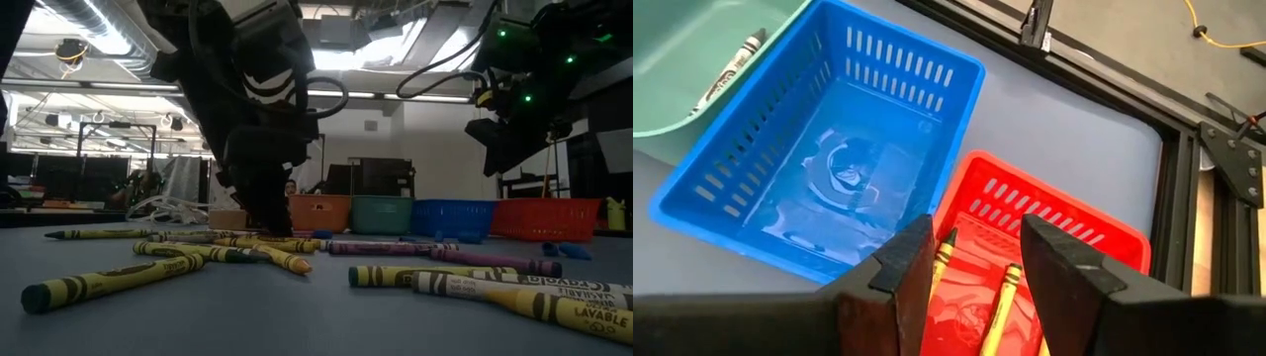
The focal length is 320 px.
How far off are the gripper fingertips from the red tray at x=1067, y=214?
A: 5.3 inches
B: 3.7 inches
B
